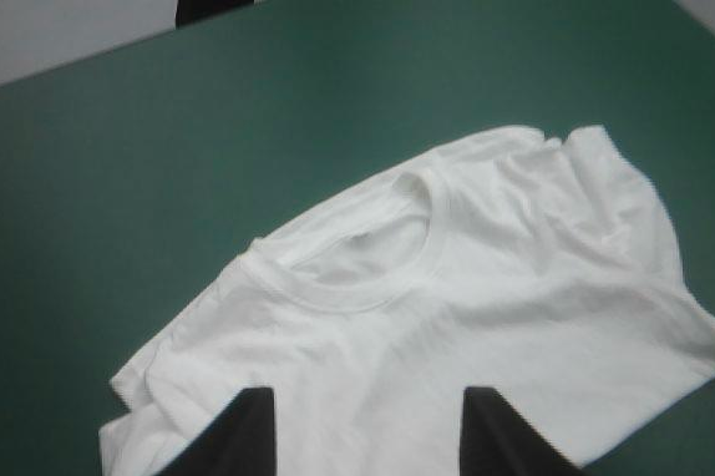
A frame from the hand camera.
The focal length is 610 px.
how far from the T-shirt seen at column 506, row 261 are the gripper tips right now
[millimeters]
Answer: 440
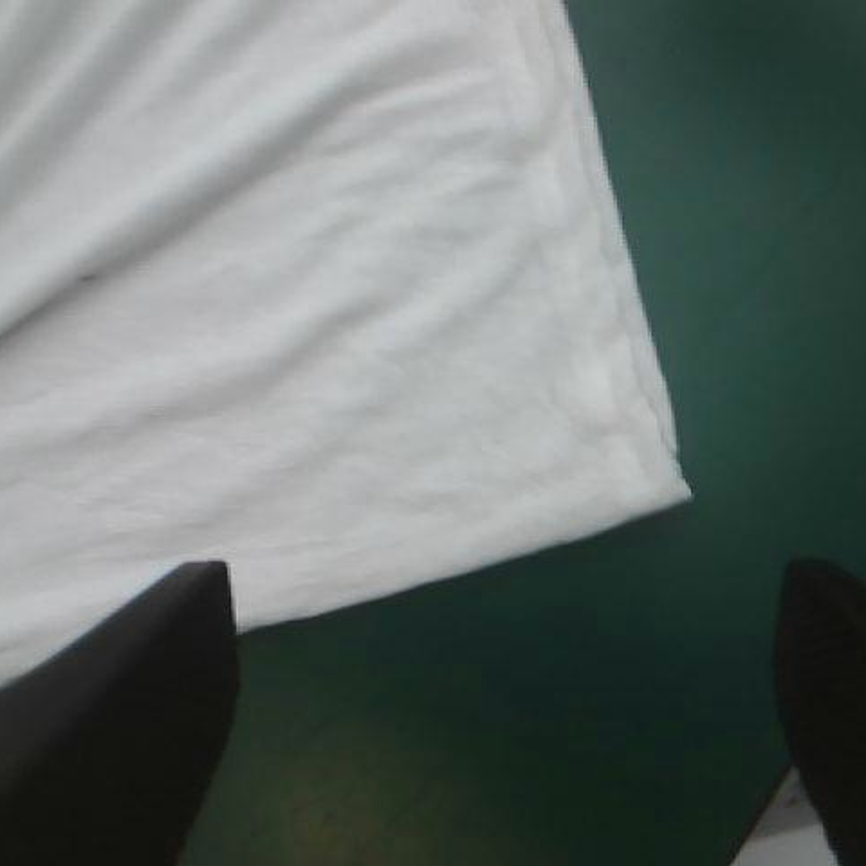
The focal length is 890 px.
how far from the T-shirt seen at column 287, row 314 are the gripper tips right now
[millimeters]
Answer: 185
